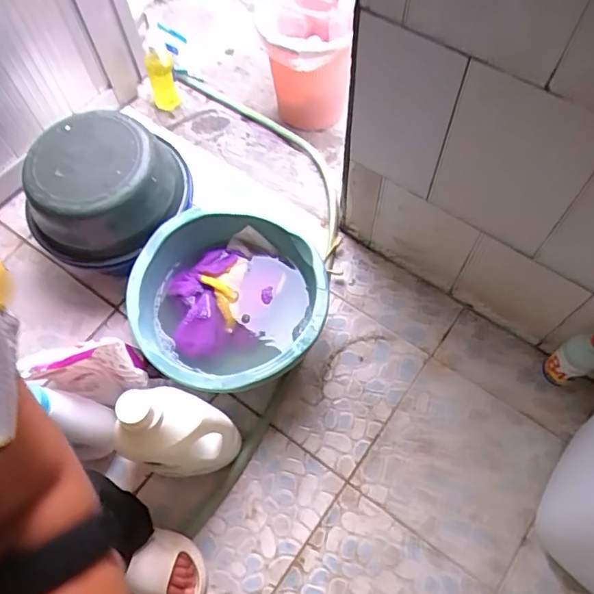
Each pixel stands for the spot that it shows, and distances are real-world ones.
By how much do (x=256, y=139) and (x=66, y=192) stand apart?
52.6cm

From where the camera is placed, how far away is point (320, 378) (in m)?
1.031

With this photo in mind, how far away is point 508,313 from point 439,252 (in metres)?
0.190

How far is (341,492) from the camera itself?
0.945m

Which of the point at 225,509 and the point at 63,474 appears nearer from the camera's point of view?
the point at 63,474

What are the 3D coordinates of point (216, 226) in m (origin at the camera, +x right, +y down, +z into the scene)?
(-0.164, -0.144, 1.079)

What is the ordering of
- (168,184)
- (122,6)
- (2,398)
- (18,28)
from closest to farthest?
1. (2,398)
2. (168,184)
3. (18,28)
4. (122,6)

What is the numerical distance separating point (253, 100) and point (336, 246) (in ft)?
2.245

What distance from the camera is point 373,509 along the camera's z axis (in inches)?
36.74

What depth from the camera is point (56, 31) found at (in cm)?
124.6

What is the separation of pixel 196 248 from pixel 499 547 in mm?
781

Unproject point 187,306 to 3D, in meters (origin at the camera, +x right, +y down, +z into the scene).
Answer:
(-0.214, 0.019, 1.032)

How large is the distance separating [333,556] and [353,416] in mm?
243

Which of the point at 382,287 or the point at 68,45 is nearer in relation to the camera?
the point at 382,287

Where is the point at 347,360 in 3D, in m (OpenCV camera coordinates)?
(0.102, 0.127, 1.060)

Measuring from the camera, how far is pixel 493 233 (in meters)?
0.904

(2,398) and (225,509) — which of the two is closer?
(2,398)

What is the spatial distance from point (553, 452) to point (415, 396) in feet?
0.855

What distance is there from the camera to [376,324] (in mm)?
1092

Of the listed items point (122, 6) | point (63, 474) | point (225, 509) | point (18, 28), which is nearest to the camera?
point (63, 474)

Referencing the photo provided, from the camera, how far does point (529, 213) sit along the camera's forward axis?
0.823 metres

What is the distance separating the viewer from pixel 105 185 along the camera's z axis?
97.9cm

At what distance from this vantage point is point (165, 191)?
1.058 metres
